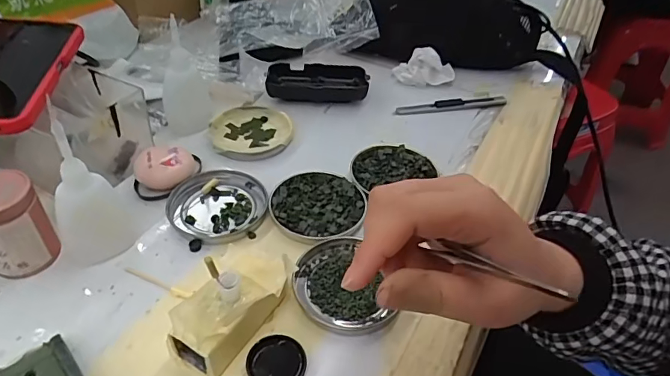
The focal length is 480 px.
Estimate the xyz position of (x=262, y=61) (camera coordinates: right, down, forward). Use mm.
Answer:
(-91, -158, 597)

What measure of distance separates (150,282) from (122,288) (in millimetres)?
19

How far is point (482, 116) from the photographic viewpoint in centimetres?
52.9

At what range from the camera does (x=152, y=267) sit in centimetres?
35.0

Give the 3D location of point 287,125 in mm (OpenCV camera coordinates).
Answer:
(-47, -62, 478)

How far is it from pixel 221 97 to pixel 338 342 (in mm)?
329

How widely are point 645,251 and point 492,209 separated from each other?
0.640 ft

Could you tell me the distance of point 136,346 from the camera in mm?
300

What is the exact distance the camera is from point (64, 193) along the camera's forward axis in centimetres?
31.2

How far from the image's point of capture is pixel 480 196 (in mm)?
228

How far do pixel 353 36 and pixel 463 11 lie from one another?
156mm

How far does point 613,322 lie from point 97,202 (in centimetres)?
33.8

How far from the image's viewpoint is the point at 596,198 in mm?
1312

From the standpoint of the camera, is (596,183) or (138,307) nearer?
(138,307)

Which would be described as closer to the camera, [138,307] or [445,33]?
[138,307]

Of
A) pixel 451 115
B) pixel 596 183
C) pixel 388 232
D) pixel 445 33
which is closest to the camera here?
pixel 388 232

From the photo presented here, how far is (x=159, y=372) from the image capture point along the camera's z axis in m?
0.29

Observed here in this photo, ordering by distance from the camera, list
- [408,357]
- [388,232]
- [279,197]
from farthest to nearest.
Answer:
[279,197], [408,357], [388,232]

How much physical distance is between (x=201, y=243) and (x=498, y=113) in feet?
1.15

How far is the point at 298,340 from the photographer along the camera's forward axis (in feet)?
1.02

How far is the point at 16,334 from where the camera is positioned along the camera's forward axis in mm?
303

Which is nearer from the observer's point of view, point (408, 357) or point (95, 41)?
point (408, 357)

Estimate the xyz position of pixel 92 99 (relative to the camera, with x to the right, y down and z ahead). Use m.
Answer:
(-0.233, -0.086, 0.460)
